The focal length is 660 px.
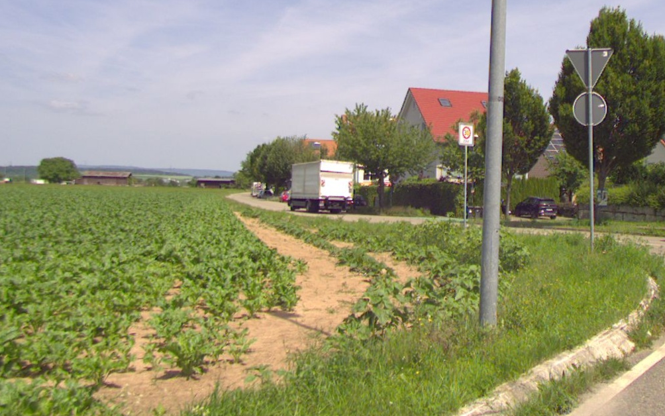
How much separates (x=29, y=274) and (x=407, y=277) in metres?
7.44

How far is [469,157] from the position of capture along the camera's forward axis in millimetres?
47402

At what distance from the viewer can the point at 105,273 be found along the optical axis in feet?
36.9

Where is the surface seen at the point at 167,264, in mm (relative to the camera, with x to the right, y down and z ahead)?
(-3409, 1124, 14313)

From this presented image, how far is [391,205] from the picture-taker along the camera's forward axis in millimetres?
59477

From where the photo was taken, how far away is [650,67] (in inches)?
1049

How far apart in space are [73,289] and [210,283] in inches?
76.4

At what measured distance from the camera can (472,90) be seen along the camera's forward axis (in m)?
64.8

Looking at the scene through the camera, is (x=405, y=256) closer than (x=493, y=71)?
No

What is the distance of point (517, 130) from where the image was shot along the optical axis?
3836 centimetres

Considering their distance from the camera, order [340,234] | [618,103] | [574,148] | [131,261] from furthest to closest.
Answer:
[574,148] → [618,103] → [340,234] → [131,261]

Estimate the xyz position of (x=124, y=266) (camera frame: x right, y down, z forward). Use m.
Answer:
(-3.64, 0.98, 12.21)

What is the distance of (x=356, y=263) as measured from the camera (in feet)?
50.1

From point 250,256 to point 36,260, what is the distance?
14.0ft

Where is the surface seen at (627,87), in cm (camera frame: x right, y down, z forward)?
(1273, -496, 2697)

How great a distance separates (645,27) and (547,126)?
8.92 metres

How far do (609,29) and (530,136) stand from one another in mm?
7917

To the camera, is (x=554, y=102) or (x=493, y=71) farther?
(x=554, y=102)

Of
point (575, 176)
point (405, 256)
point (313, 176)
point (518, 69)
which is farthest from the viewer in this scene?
point (575, 176)

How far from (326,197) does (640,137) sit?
23.2 meters

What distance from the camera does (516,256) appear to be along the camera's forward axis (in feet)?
43.8

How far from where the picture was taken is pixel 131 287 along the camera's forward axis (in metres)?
10.3
